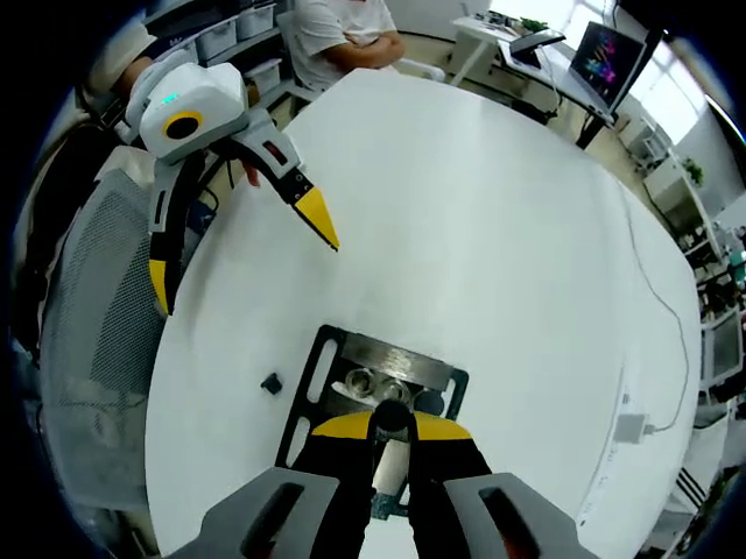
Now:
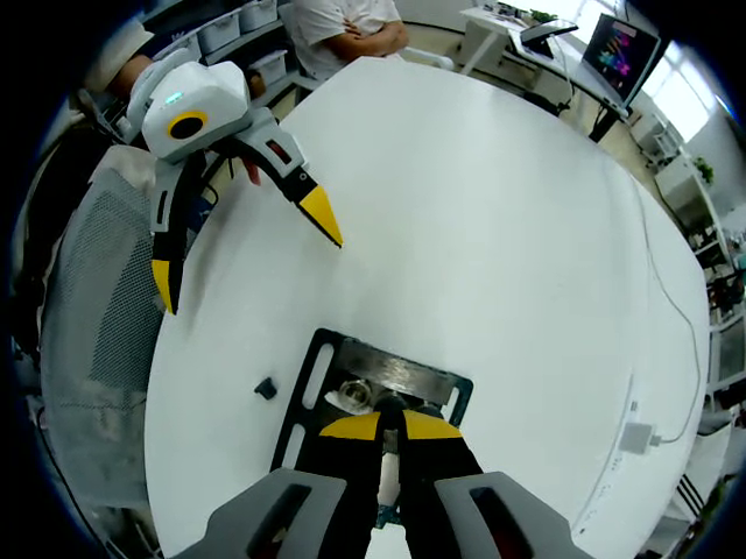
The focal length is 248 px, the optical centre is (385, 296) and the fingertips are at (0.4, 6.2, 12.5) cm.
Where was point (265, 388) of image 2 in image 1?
[271, 383]
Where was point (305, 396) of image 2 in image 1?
[310, 390]
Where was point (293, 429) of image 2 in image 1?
[298, 422]
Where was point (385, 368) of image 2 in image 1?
[387, 358]
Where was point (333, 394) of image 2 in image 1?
[339, 383]
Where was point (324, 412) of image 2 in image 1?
[332, 401]
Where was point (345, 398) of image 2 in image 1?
[351, 387]
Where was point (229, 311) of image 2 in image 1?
[232, 311]
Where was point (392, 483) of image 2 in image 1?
[395, 471]
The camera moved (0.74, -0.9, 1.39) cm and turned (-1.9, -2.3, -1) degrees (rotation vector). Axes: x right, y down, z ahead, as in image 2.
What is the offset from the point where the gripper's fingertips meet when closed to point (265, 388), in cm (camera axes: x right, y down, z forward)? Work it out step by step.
Match in image 1: (271, 383)
Lens distortion: too large to triangulate
Depth ≈ 17.4 cm
Right of the camera ≈ -9.8 cm
Down from the camera ≈ 7.5 cm
Offset = (right, down, depth) - fingertips = (-9.8, 7.5, 17.4) - (0.4, 6.2, 12.5) = (-10.2, 1.3, 4.9) cm
Would closing now pinch that exact spot? no
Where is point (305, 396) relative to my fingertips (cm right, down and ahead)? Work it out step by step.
Match in image 1: (310, 390)
Lens distortion: too large to triangulate
Depth ≈ 18.3 cm
Right of the camera ≈ -6.5 cm
Down from the camera ≈ 8.2 cm
Offset = (right, down, depth) - fingertips = (-6.5, 8.2, 18.3) - (0.4, 6.2, 12.5) = (-6.9, 2.0, 5.8) cm
Would closing now pinch that exact spot? no
